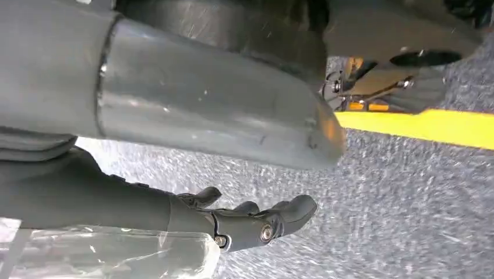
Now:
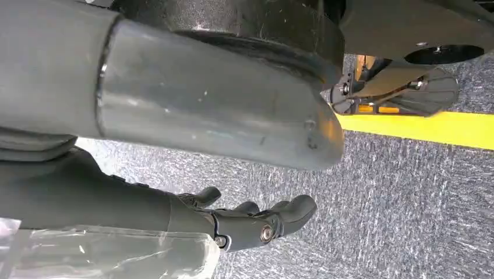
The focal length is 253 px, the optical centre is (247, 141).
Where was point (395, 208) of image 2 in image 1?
[383, 203]
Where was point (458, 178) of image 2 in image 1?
[443, 174]
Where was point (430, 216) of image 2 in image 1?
[416, 210]
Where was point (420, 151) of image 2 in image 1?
[408, 147]
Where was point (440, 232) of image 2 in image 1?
[425, 226]
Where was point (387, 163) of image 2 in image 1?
[376, 159]
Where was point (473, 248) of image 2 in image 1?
[455, 240]
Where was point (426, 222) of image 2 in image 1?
[412, 216]
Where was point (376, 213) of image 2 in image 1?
[365, 208]
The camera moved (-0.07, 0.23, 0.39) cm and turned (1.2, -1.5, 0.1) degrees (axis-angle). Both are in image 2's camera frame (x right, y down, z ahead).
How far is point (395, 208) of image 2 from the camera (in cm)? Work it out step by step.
Same point in image 1: (383, 203)
Lens distortion: small
Without the rotation = (383, 203) rotated by (-1.2, 1.5, -0.1) degrees = (393, 209)
Shift in x = 393 − 395 = -2 px, too small to triangulate
Estimated depth ≈ 30.4 cm
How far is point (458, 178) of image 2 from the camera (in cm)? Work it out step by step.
Same point in image 1: (443, 174)
Lens distortion: small
Without the rotation = (443, 174) rotated by (-1.2, 1.5, -0.1) degrees = (454, 180)
Shift in x = 454 − 458 = -4 px, too small to triangulate
Estimated depth ≈ 26.7 cm
